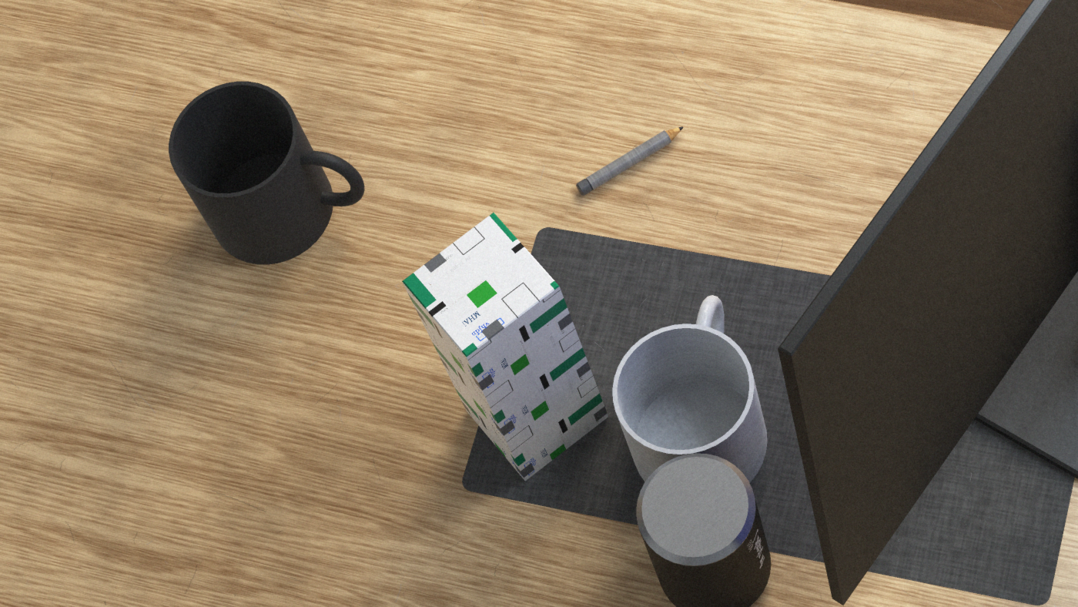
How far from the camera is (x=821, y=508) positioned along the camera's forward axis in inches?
55.57

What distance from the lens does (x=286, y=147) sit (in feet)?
6.152

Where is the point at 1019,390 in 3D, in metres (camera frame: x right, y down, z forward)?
(0.315, 0.057, 1.702)

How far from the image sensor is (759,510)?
1707 mm

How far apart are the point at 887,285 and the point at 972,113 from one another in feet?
0.315

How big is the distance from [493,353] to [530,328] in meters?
0.027

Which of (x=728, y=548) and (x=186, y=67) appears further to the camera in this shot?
(x=186, y=67)

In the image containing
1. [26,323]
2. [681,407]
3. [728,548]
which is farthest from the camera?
[26,323]

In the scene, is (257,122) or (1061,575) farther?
(257,122)

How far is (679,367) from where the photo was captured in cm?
172.7

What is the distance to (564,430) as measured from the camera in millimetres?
1726

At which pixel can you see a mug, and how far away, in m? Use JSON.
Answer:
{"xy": [690, 396], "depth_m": 1.747}

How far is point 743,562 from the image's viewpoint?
63.41 inches

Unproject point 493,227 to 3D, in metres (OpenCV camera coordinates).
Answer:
(-0.028, -0.047, 1.601)

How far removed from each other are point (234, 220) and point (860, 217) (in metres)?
0.431

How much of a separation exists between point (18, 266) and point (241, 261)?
0.553ft

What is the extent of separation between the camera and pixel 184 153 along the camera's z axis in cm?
181.3

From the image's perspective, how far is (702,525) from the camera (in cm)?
159.2

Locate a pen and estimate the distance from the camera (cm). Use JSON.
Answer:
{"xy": [627, 161], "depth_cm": 182.8}
